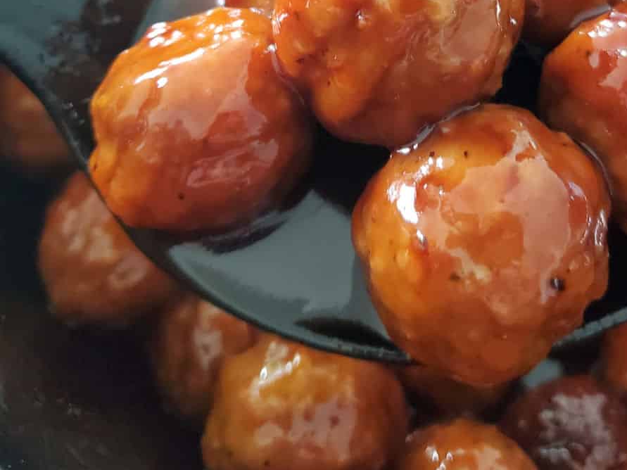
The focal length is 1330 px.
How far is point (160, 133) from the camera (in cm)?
14.0
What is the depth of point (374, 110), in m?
0.137
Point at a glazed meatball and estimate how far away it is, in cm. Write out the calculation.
Position in the image: (459, 231)
Opposite edges: (443, 371), (527, 112)
Apparent size = √((527 - 443)² + (371 - 112)²) = 272 px
Real size ≈ 2.7 cm
Distance from the camera = focal length · real size / apparent size = 1330 · 2.7 / 272 = 13.2 cm
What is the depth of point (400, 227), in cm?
13.3
